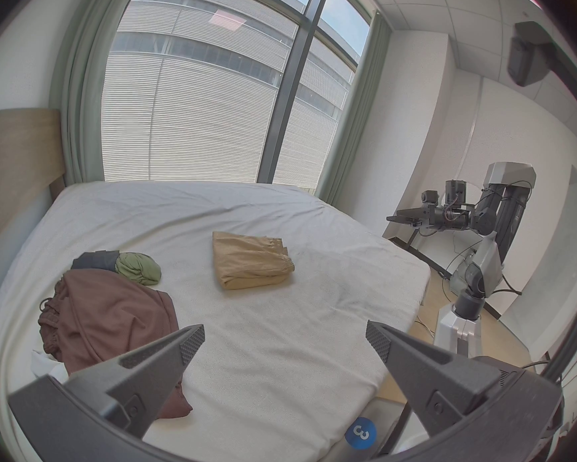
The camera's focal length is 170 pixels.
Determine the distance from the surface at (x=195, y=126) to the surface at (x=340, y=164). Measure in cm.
157.8 centimetres
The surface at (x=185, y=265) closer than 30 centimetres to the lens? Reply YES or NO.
NO
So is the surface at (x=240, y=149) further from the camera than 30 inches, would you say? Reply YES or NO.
YES
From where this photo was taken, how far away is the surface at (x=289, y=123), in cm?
148.5 centimetres
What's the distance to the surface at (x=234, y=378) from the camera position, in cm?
24.3 centimetres
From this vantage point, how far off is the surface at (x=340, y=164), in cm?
197.1 centimetres
